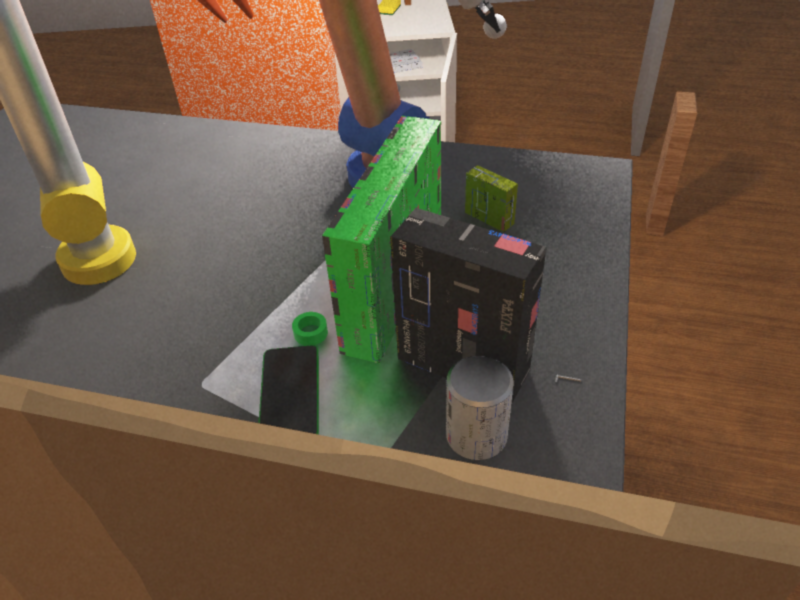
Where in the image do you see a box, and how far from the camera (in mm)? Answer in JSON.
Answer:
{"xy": [490, 198], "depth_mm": 1123}

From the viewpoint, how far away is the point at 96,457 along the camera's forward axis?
39.7cm

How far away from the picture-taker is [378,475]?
1.126 ft

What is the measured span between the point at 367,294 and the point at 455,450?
0.215 metres

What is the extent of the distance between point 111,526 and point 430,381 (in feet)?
1.711

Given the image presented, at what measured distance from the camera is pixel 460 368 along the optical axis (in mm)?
800

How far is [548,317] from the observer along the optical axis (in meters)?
1.004

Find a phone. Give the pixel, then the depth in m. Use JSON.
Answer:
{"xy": [290, 388], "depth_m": 0.919}

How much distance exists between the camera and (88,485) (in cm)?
42.6

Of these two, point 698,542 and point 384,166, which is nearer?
point 698,542

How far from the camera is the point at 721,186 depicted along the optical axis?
9.117 ft

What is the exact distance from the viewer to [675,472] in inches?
73.84

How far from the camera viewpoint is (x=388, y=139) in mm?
970

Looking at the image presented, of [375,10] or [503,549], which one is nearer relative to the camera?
[503,549]

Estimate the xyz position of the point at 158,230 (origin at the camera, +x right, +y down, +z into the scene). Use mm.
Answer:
(-404, -116, 1186)

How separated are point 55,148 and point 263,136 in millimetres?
489

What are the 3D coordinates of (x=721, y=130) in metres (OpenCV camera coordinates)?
(1.393, -0.734, 3.071)

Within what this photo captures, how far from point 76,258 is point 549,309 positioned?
71.8 centimetres

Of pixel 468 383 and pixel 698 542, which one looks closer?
pixel 698 542
